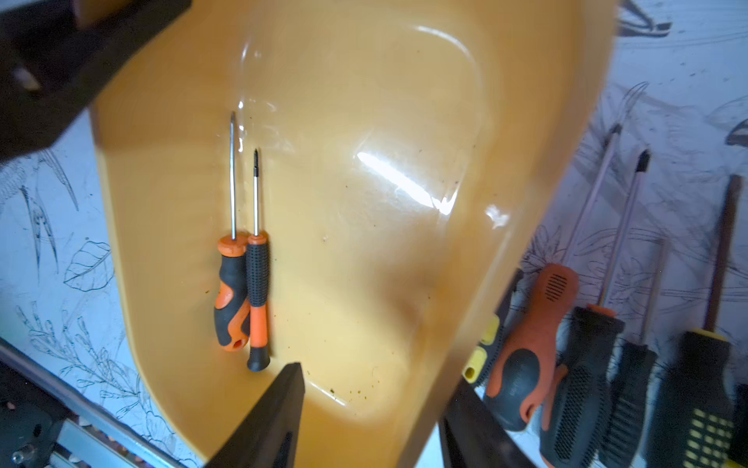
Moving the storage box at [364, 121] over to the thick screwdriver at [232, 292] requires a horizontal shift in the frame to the left.
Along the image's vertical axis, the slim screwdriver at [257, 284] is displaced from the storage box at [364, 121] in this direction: down.
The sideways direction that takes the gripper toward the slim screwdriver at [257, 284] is left.
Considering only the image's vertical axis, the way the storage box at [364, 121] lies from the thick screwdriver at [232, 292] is up.
